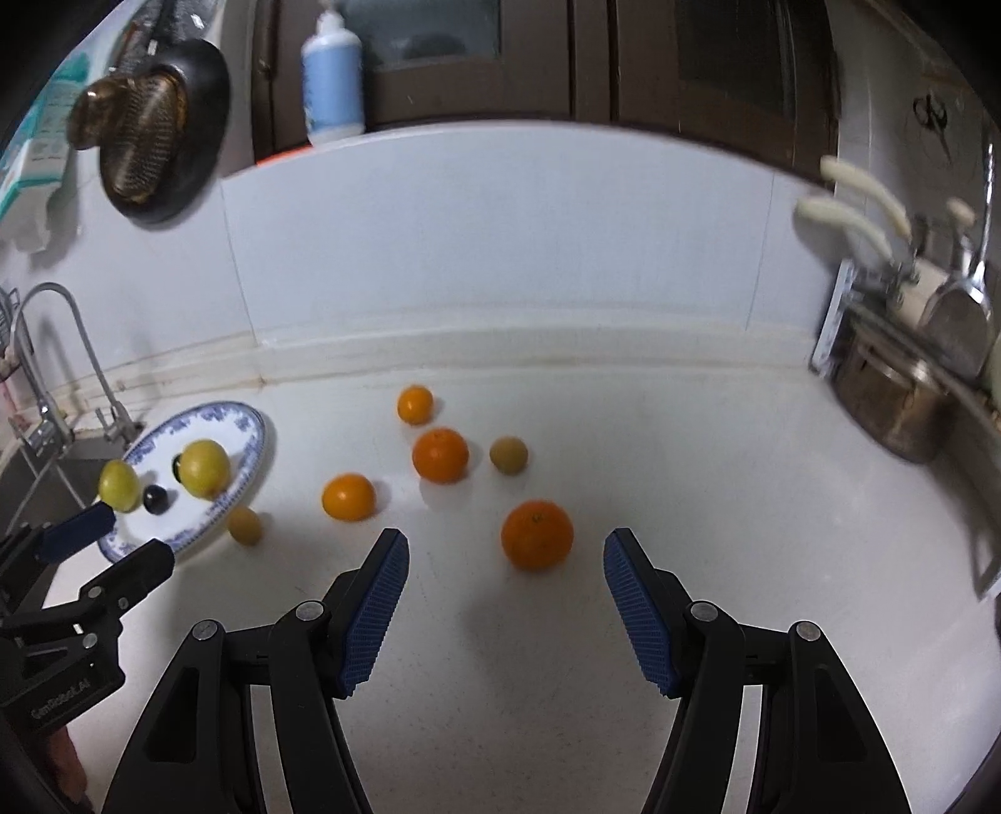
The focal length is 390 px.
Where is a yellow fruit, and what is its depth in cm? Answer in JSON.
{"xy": [203, 468], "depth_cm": 22.9}
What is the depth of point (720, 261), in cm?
34.6
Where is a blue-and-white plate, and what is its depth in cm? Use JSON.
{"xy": [234, 425], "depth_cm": 31.8}
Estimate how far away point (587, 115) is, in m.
0.302
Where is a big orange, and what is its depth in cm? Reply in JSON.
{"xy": [537, 532], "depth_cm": 20.4}
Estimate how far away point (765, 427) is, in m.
0.320
